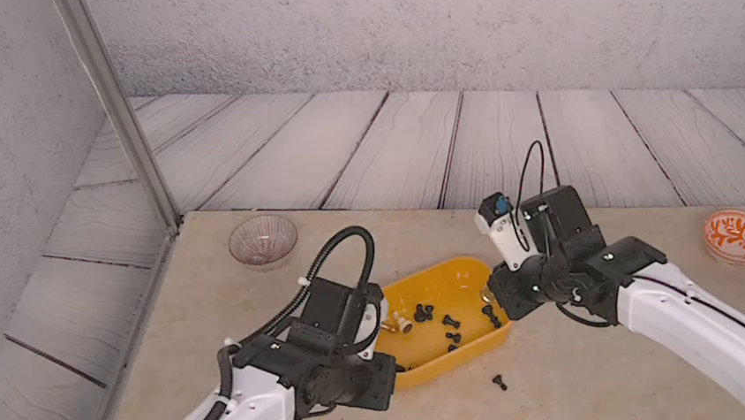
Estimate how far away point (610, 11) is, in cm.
98.1
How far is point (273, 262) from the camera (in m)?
1.112
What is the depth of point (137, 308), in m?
1.163
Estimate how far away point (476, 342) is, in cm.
98.6
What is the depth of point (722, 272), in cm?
111.9
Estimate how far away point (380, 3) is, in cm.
97.2
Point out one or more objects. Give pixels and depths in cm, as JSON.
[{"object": "orange patterned ceramic bowl", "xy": [738, 238], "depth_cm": 116.3}, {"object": "purple patterned glass bowl", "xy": [262, 239], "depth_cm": 116.7}]
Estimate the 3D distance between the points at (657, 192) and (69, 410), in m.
1.033
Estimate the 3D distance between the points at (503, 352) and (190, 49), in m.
0.672
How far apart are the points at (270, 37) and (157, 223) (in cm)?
44.9
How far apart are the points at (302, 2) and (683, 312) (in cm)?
70.9
